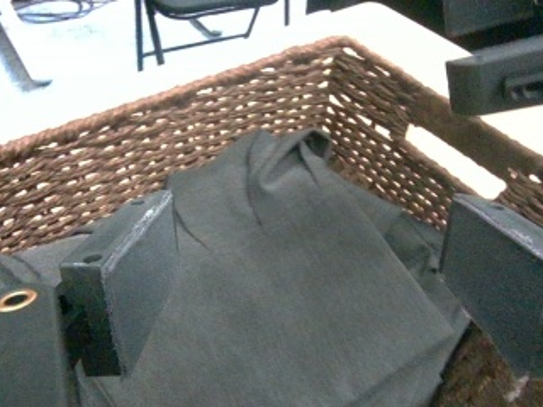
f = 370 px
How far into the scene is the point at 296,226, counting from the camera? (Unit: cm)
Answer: 25.3 centimeters or so.
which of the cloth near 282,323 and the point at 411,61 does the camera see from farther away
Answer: The point at 411,61 is further.
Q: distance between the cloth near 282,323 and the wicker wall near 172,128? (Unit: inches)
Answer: 5.8 inches or so.
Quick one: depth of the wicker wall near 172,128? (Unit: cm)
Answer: 25.2 centimeters from the camera.
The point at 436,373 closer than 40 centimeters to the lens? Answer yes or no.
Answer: Yes
